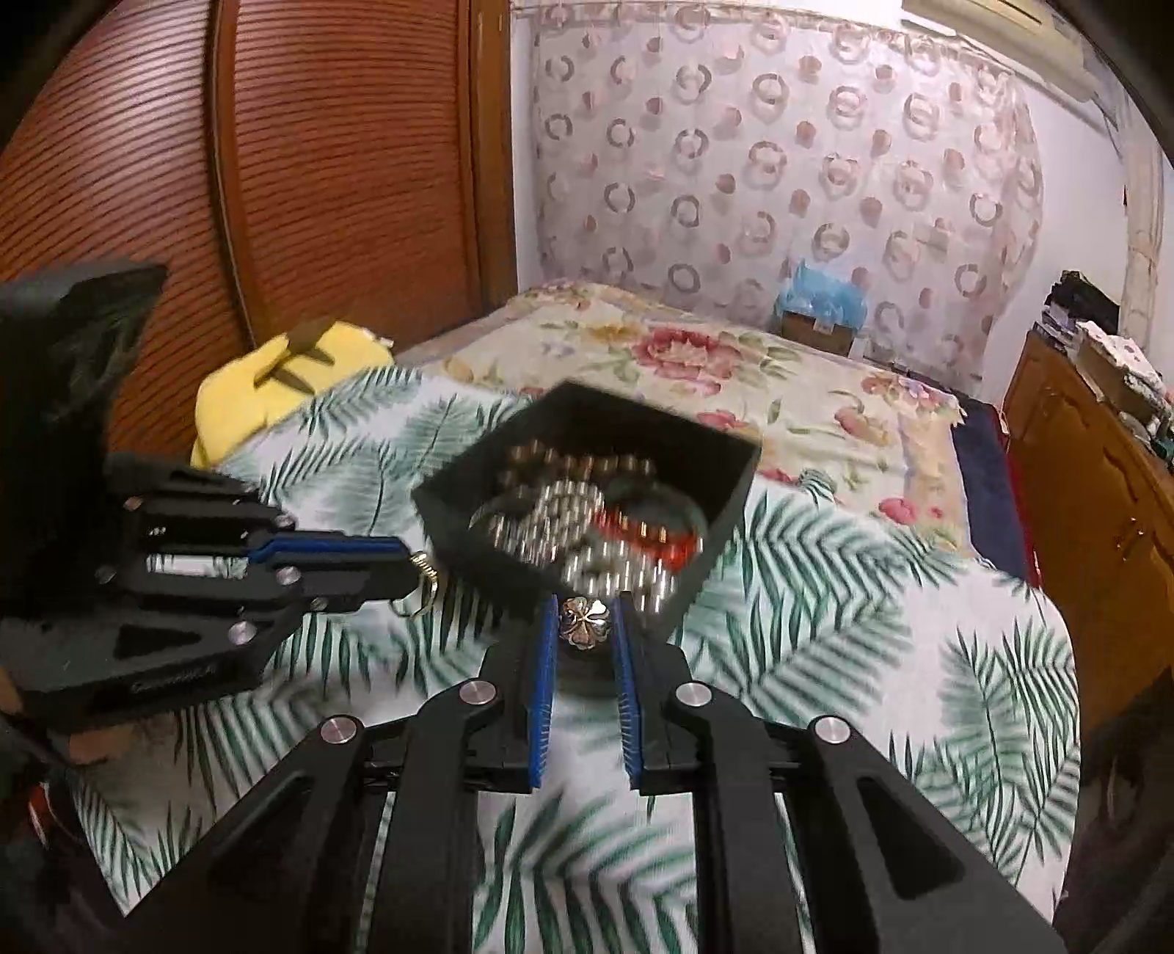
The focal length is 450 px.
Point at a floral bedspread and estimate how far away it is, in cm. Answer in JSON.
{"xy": [853, 422], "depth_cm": 87.2}
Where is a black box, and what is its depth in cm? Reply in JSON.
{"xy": [703, 461], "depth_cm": 24.5}
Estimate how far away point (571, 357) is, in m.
1.044
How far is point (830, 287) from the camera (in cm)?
153.1
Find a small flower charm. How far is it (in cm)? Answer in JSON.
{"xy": [585, 627], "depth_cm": 12.5}
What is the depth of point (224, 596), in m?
0.091
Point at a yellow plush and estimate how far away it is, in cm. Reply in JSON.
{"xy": [234, 409], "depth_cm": 49.0}
